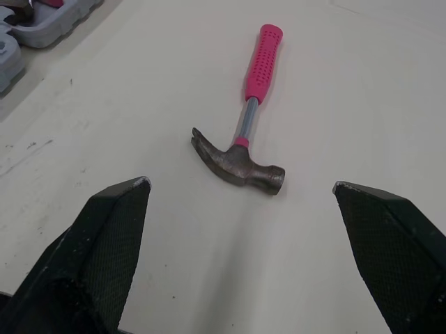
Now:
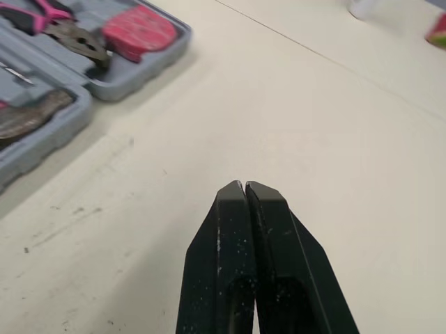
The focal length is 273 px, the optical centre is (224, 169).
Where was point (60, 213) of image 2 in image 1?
[15, 149]
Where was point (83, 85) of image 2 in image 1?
[7, 32]
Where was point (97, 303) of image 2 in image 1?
[63, 211]
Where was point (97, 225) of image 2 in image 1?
[51, 153]
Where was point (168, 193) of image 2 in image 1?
[113, 118]
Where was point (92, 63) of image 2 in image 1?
[10, 11]
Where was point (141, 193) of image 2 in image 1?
[87, 122]
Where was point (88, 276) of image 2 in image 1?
[51, 193]
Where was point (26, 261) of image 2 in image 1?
out of view
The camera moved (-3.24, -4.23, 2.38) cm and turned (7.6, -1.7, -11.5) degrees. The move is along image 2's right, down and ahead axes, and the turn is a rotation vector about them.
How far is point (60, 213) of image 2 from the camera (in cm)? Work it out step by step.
Same point in image 1: (15, 149)
Lens distortion: small
With the camera's turn undone = (15, 149) rotated by (-7.6, 1.7, 11.5) degrees = (34, 146)
Disparity in y = 146 - 213 = -67 px
Pixels from centre = 146 - 169 = -23 px
Depth = (focal length · move down - pixels from centre · move ahead) / disparity = (273 · (-4.23) - (-23) · 2.38) / (-67) = (-1154.79 - (-54.74)) / (-67) = -1100.05 / (-67) = 16.4 cm
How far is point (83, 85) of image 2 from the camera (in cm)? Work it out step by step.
Same point in image 1: (7, 32)
Lens distortion: small
With the camera's turn undone = (7, 32) rotated by (-7.6, 1.7, 11.5) degrees = (58, 41)
Disparity in y = 41 - 85 = -44 px
Pixels from centre = 41 - 169 = -128 px
Depth = (focal length · move down - pixels from centre · move ahead) / disparity = (273 · (-4.23) - (-128) · 2.38) / (-44) = (-1154.79 - (-304.64)) / (-44) = -850.15 / (-44) = 19.3 cm
